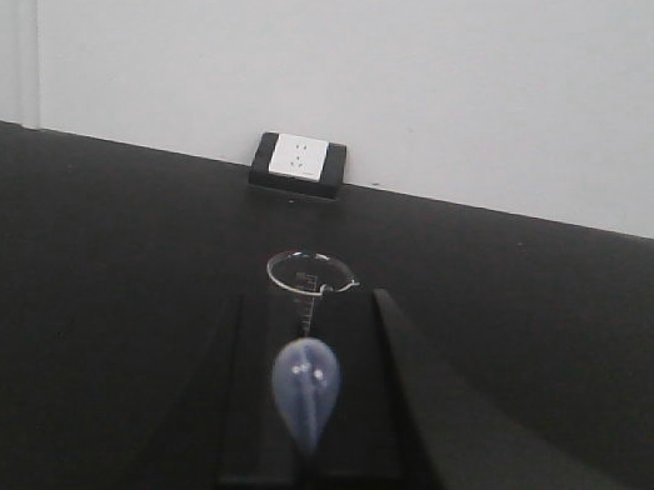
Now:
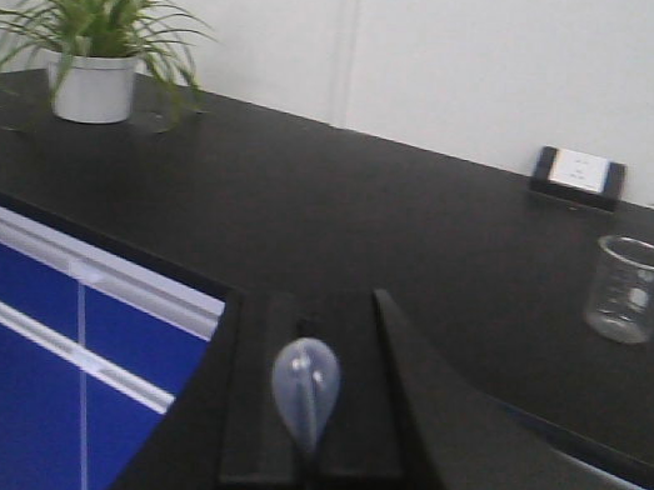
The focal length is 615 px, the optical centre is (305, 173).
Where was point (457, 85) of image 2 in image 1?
[162, 68]
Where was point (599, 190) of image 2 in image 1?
[318, 177]
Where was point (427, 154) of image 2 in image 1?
[137, 152]
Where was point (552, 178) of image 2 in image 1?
[271, 168]
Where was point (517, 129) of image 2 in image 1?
[234, 115]
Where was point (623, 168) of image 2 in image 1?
[344, 148]
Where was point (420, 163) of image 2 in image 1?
[125, 164]
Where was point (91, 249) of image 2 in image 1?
out of view
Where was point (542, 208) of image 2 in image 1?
[256, 205]
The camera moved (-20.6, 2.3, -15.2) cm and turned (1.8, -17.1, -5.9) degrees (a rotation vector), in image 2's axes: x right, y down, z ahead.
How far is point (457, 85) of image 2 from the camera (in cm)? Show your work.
Match in image 1: (162, 68)
Lens distortion: small
Without the rotation = (162, 68) rotated by (-1.8, 17.1, 5.9) degrees = (358, 85)
Disparity in x = 358 - 457 = -99 px
Pixels from centre = 358 - 305 = 53 px
Depth = (focal length × move right - pixels from centre × move ahead) / disparity = (615 × (-20.6) - 53 × (-15.2)) / (-99) = (-12669 - (-805.6)) / (-99) = -11863.4 / (-99) = 119.8 cm
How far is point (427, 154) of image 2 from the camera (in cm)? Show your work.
Match in image 1: (137, 152)
Lens distortion: small
Without the rotation = (137, 152) rotated by (-1.8, 17.1, 5.9) degrees = (326, 165)
Disparity in x = 326 - 427 = -101 px
Pixels from centre = 326 - 305 = 21 px
Depth = (focal length × move right - pixels from centre × move ahead) / disparity = (615 × (-20.6) - 21 × (-15.2)) / (-101) = (-12669 - (-319.2)) / (-101) = -12349.8 / (-101) = 122.3 cm
